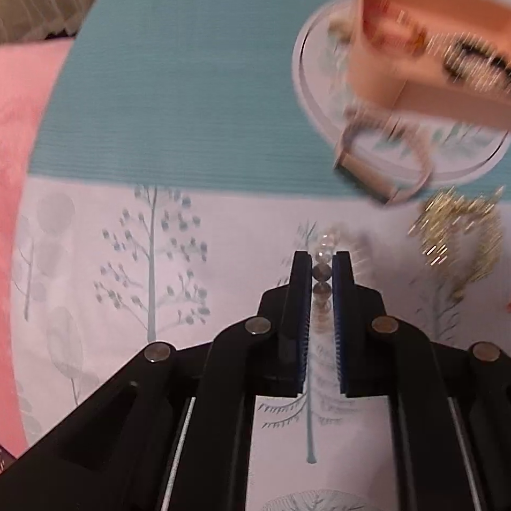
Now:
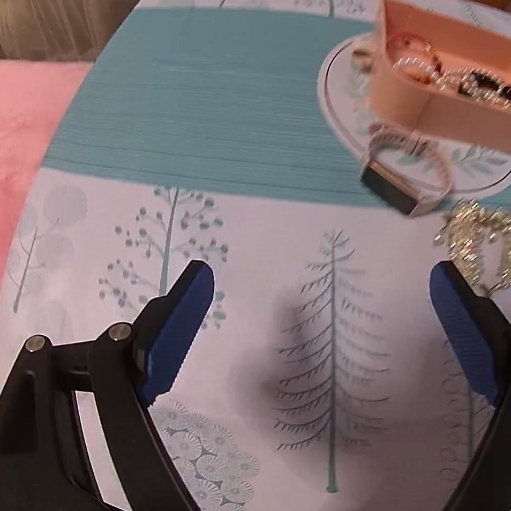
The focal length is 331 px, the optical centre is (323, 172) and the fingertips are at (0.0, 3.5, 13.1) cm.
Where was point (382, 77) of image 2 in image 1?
[360, 53]
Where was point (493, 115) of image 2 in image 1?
[479, 96]
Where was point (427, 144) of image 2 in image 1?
[405, 129]
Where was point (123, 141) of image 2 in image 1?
[100, 140]
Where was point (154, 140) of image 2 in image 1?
[130, 136]
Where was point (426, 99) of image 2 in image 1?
[404, 82]
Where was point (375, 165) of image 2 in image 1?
[348, 157]
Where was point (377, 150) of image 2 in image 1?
[352, 137]
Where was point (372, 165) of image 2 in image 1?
[345, 157]
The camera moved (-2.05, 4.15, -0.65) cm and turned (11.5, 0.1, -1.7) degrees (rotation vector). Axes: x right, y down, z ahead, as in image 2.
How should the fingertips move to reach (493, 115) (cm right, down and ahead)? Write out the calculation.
Same point in image 1: (479, 96)
Lens distortion: noticeable, but triangulation still works here
Corrected for the turn = (479, 96) rotated by (-11.5, -0.1, 1.7) degrees = (476, 168)
Parallax in y = 168 - 115 = 53 px
Pixels from centre = 168 - 172 = -4 px
Depth = (focal length × move down - pixels from centre × move ahead) / parallax = (331 × 4.15 - (-4) × (-0.65)) / 53 = (1373.65 - 2.6) / 53 = 1371.05 / 53 = 25.9 cm
Right of the camera ≈ 15.0 cm
Down from the camera ≈ -5.0 cm
From the fingertips = (right, down, depth) - fingertips = (15.0, -5.0, 25.9) - (0.0, 3.5, 13.1) = (15.0, -8.5, 12.8) cm
Is that point where the fingertips would close? no
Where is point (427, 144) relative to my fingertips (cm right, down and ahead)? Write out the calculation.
Same point in image 1: (405, 129)
Lens distortion: small
Corrected for the turn = (405, 129) rotated by (-11.5, -0.1, 1.7) degrees = (404, 198)
Parallax in y = 198 - 144 = 54 px
Pixels from centre = 198 - 172 = 26 px
Depth = (focal length × move down - pixels from centre × move ahead) / parallax = (331 × 4.15 - 26 × (-0.65)) / 54 = (1373.65 - (-16.9)) / 54 = 1390.55 / 54 = 25.8 cm
Right of the camera ≈ 8.4 cm
Down from the camera ≈ -2.3 cm
From the fingertips = (right, down, depth) - fingertips = (8.4, -2.3, 25.8) - (0.0, 3.5, 13.1) = (8.4, -5.8, 12.7) cm
Is that point where the fingertips would close? no
